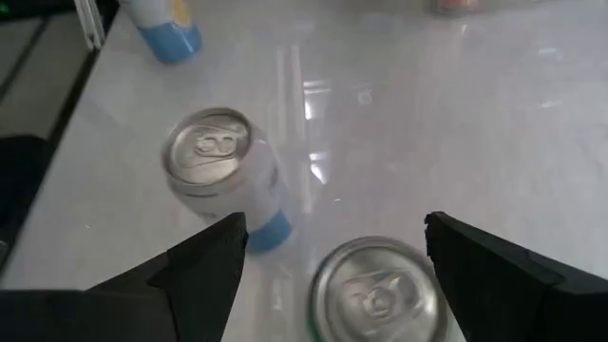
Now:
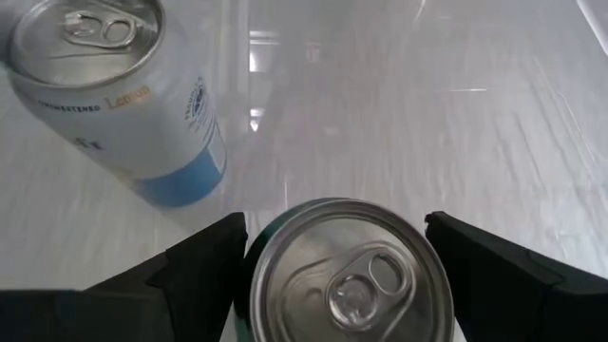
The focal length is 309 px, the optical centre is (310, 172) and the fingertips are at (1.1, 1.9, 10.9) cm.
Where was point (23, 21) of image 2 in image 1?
[174, 145]
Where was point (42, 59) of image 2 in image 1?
[186, 168]
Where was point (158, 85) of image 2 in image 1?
[251, 175]
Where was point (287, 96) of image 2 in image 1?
[342, 140]
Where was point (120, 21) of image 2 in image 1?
[226, 137]
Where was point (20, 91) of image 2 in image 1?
[174, 188]
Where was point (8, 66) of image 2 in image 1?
[168, 172]
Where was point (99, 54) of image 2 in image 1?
[217, 161]
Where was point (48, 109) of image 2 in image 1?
[188, 196]
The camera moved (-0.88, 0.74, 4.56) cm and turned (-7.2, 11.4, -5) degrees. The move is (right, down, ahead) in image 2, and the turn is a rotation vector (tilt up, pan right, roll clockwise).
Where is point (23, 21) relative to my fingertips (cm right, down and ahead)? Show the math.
Same point in image 1: (174, 145)
Lens distortion: small
Without the rotation = (174, 145) rotated by (7.2, -11.4, 5) degrees = (93, 83)
Disparity in x = 93 − 23 = 70 px
Pixels from centre = 93 − 310 = -217 px
Depth = (focal length × move right − pixels from centre × move ahead) / disparity = (309 × (-0.88) − (-217) × 4.56) / 70 = (-271.92 − (-989.52)) / 70 = 717.6 / 70 = 10.3 cm
Right of the camera = (x − centre x) × depth / focal length = (23 − 310) × 10.3 / 309 = -9.6 cm
Down from the camera = (y − centre y) × depth / focal length = (21 − 172) × 10.3 / 309 = -5.0 cm
From the fingertips = (right, down, depth) − fingertips = (-9.6, -5.0, 10.3) − (1.1, 1.9, 10.9) = (-10.7, -6.9, -0.6) cm
Is that point where the fingertips would close? no
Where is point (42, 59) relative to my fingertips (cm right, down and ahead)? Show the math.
Same point in image 1: (186, 168)
Lens distortion: small
Without the rotation = (186, 168) rotated by (7.2, -11.4, 5) degrees = (108, 111)
Disparity in x = 108 − 42 = 66 px
Pixels from centre = 108 − 310 = -202 px
Depth = (focal length × move right − pixels from centre × move ahead) / disparity = (309 × (-0.88) − (-202) × 4.56) / 66 = (-271.92 − (-921.12)) / 66 = 649.2 / 66 = 9.8 cm
Right of the camera ≈ -8.7 cm
Down from the camera ≈ -3.7 cm
From the fingertips = (right, down, depth) − fingertips = (-8.7, -3.7, 9.8) − (1.1, 1.9, 10.9) = (-9.8, -5.6, -1.1) cm
Is that point where the fingertips would close? no
